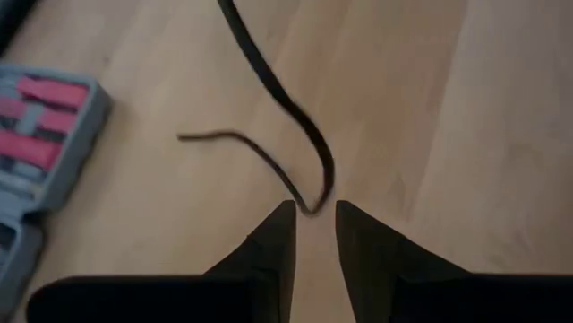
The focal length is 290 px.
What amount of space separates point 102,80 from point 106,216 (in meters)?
0.143

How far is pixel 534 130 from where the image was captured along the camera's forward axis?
0.601 feet

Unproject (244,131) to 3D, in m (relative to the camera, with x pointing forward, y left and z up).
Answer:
(0.233, 0.035, 0.026)

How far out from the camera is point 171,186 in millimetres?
234

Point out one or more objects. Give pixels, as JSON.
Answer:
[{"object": "cable", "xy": [328, 178]}]

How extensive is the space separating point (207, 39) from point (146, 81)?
0.071m

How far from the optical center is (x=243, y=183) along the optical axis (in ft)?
0.721

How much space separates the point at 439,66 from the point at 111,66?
304mm

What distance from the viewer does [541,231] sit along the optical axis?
0.546 ft

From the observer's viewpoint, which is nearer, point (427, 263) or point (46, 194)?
point (427, 263)

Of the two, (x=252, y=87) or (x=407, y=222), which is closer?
(x=407, y=222)

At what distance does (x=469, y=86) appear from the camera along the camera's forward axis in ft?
0.661

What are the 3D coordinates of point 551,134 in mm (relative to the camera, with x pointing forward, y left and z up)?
(180, -166, 19)

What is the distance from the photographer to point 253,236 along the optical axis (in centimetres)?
7.5

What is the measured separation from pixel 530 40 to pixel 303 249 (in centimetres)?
21.5

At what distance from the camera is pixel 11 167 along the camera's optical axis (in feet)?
0.854

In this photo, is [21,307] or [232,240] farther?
[21,307]

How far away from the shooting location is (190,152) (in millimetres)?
239
